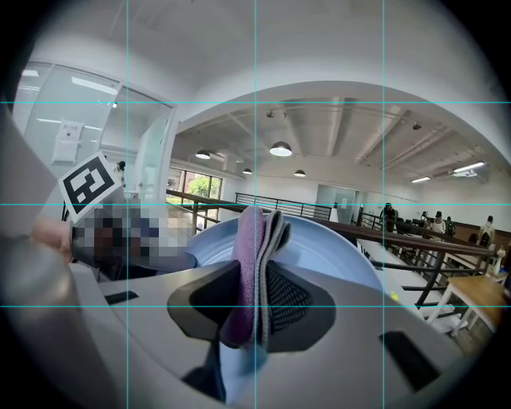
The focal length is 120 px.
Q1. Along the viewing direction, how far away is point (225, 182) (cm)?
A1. 750 cm

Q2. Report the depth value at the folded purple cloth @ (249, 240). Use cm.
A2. 11 cm

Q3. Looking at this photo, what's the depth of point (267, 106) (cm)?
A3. 283 cm

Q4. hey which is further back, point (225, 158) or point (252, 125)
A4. point (225, 158)

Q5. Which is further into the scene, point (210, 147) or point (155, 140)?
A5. point (210, 147)

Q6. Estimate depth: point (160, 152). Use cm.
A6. 151 cm

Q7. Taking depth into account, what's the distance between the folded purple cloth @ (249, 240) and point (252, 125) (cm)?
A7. 482 cm

